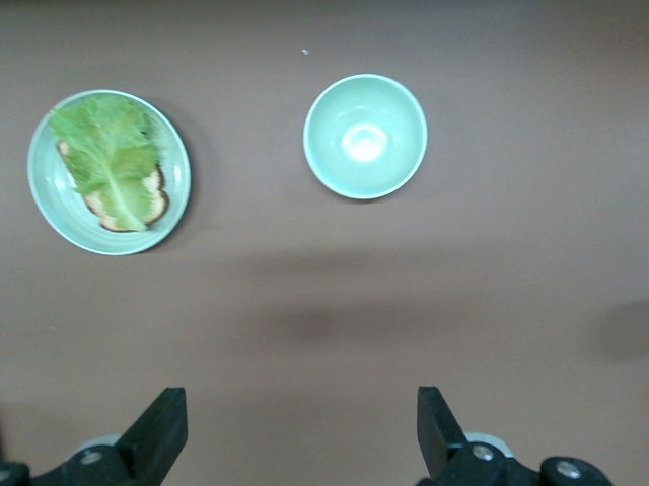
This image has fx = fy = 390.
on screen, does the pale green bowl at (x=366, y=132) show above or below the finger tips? above
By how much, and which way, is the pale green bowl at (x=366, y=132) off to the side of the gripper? right by 5.6 cm
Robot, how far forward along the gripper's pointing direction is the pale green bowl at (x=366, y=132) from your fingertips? approximately 32.4 cm
